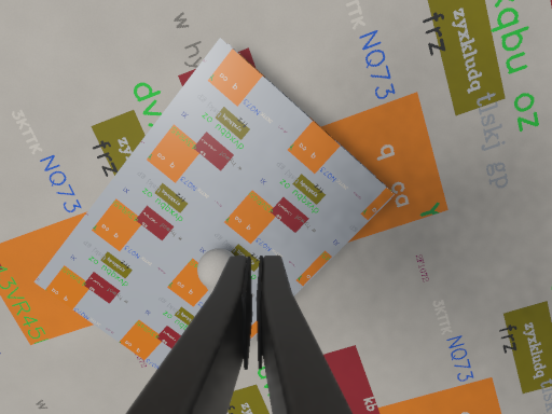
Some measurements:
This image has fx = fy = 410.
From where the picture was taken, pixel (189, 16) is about 22.6 cm away.
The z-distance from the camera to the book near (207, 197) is 22.5 cm.
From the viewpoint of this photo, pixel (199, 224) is 23.0 cm away.
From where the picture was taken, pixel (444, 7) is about 22.1 cm away.
